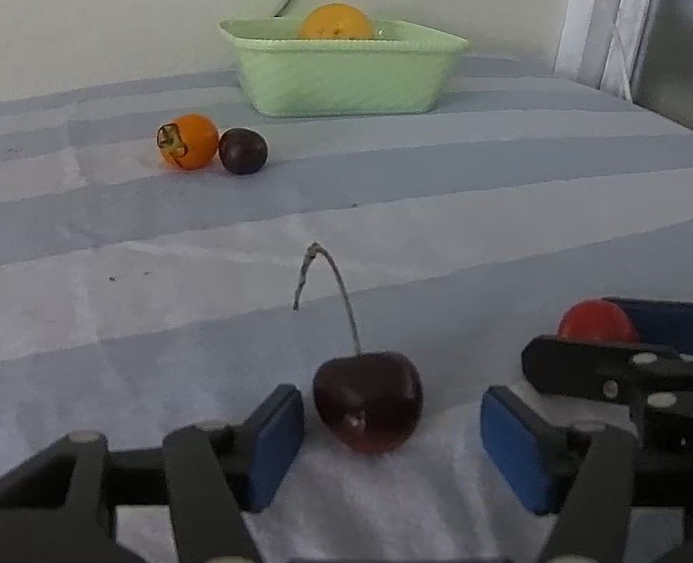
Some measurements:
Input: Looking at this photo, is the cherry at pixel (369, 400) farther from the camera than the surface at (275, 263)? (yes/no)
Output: No.
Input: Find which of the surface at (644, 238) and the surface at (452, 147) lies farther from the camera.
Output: The surface at (452, 147).
